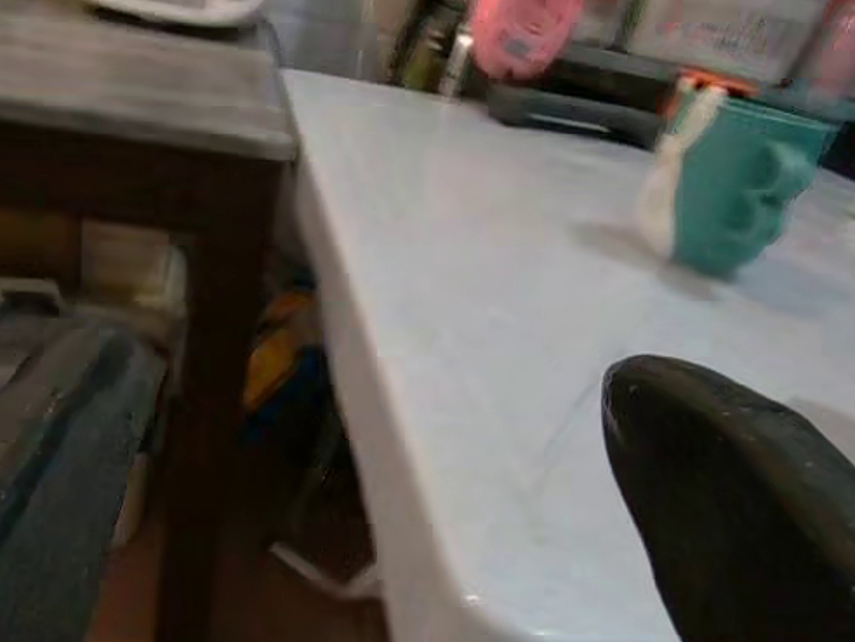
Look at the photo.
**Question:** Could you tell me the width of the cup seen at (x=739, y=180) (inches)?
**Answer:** 3.2 in

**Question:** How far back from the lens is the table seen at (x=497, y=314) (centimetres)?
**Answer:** It's about 32.5 cm away.

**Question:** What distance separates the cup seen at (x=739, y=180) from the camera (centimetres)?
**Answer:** It's roughly 38.0 cm from the lens.

